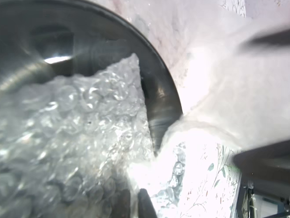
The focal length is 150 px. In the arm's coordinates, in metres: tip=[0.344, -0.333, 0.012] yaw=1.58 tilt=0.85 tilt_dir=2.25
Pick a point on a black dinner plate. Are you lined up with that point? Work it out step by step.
Black dinner plate: pixel (6, 39)
Going straight down, the gripper lands at: (130, 190)
Error right in the image ≈ -0.064 m
Error up in the image ≈ 0.077 m
Image right, in the arm's axes = (cos(yaw), sin(yaw)) = (cos(1.58), sin(1.58)) = (-0.009, 1.000)
Image up, in the arm's axes = (-sin(yaw), cos(yaw)) = (-1.000, -0.009)
Move = error right × image right + error up × image up = -0.064 × (-0.009, 1.000) + 0.077 × (-1.000, -0.009) = (-0.076, -0.065) m
New position = tip + move = (0.344, -0.333) + (-0.076, -0.065) = (0.268, -0.398) m
Distance to move = √((-0.076)² + (-0.065)²) = 0.100 m
Lined up (within 0.02 m)? 0.100 ≥ 0.02, so no
